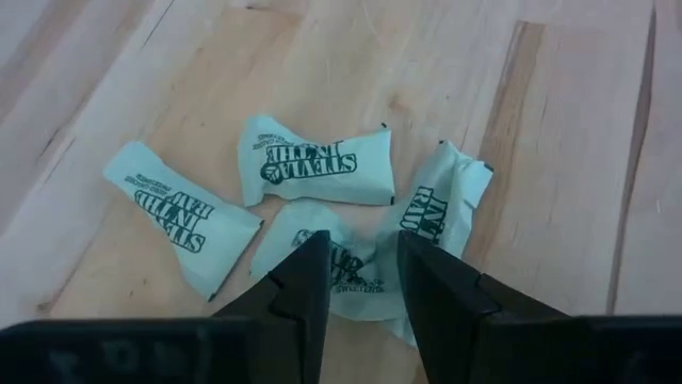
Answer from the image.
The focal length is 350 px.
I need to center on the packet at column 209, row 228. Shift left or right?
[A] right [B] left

[B]

